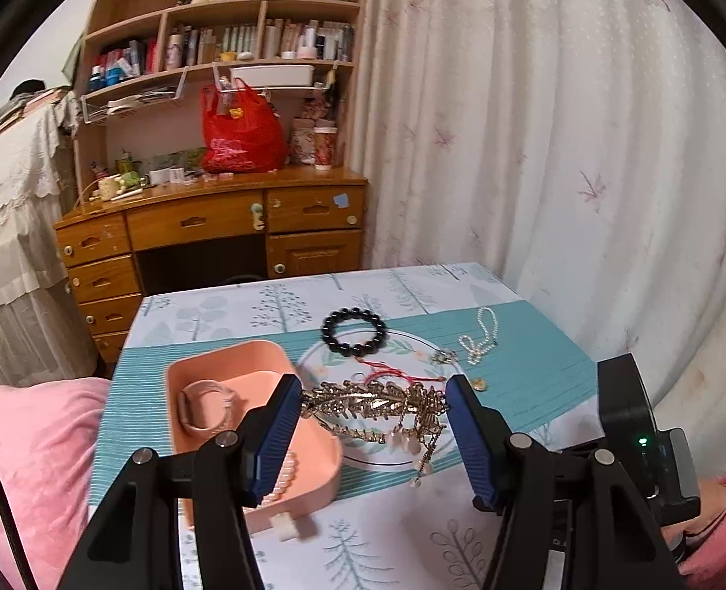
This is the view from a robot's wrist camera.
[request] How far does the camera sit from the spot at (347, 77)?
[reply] approx. 102.0 cm
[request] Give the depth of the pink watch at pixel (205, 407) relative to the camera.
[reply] approx. 26.9 cm
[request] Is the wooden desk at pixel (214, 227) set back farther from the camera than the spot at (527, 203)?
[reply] yep
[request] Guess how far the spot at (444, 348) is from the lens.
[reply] approx. 38.2 cm
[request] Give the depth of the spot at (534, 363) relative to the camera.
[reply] approx. 36.2 cm
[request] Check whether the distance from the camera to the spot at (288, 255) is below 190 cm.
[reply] yep
